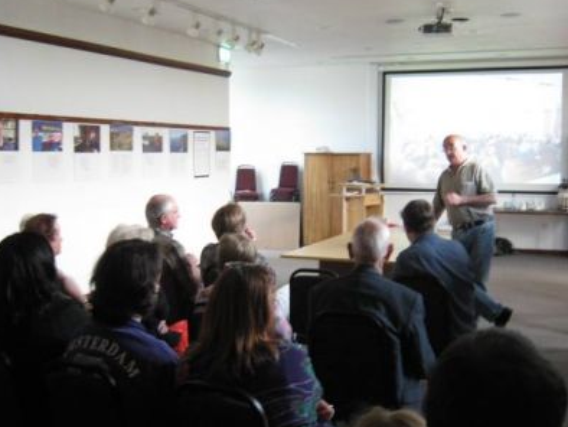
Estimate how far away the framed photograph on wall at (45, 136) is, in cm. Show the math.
Endpoints: (47, 120), (47, 152)
Physical size ≈ 26.4 cm
Size in pixels = 152 − 120 = 32 px
Focal length ≈ 710 px
Depth = focal length × physical size ÷ size in pixels = 710 × 26.4 ÷ 32 = 585.8 cm
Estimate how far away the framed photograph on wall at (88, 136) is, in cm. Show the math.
Endpoints: (87, 124), (87, 153)
Physical size ≈ 26.4 cm
Size in pixels = 153 − 124 = 29 px
Depth = focal length × physical size ÷ size in pixels = 710 × 26.4 ÷ 29 = 646.3 cm
